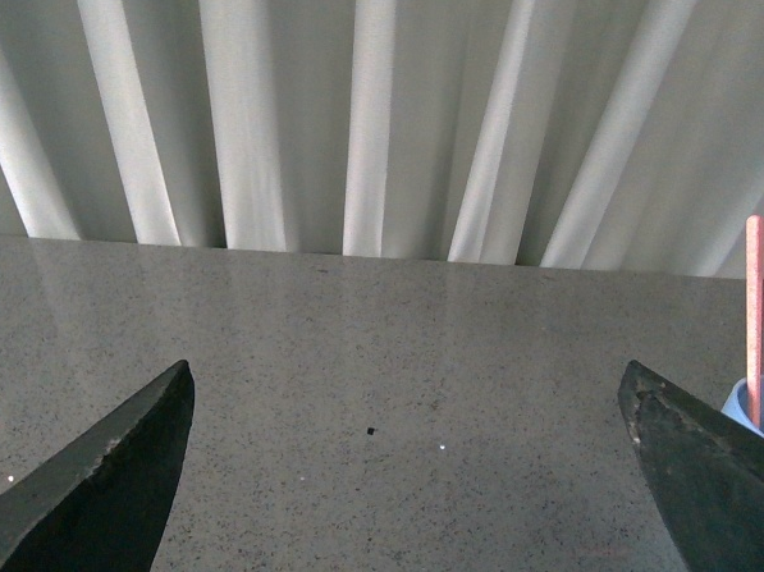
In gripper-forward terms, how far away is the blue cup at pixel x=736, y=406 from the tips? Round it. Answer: 6 in forward.
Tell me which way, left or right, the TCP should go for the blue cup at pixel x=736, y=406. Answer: That's right.
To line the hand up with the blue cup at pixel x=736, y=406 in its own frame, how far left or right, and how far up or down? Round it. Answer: Move the gripper 9 in right and 7 in down.
